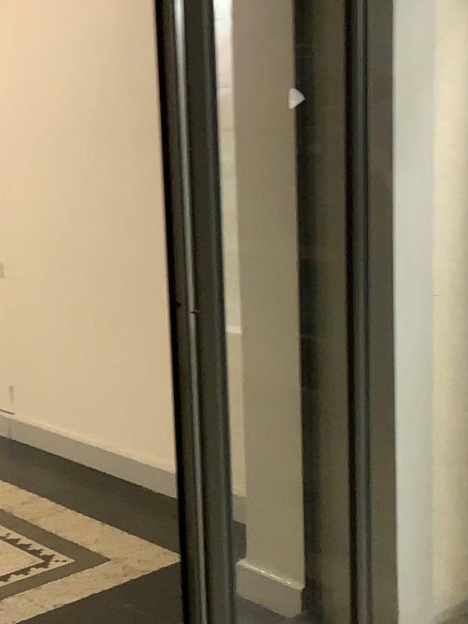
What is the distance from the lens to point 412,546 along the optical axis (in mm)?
3088

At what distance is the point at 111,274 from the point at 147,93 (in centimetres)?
82

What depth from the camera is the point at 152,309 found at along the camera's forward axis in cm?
479

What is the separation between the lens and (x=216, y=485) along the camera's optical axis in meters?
3.08

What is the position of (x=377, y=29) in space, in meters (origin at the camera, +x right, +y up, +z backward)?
(0.37, 0.72, -2.75)

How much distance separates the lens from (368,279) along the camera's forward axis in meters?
2.79

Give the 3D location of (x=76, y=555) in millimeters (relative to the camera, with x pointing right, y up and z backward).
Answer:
(-597, -926, -4035)

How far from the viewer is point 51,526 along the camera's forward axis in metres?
4.33

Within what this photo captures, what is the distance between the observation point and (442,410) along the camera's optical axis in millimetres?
3073

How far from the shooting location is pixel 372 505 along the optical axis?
293 centimetres

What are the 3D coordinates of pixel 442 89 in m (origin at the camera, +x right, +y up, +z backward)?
(0.55, 0.58, -2.81)

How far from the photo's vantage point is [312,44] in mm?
2686

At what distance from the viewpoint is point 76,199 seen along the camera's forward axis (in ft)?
16.0

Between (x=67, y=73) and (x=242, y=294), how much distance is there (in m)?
1.91
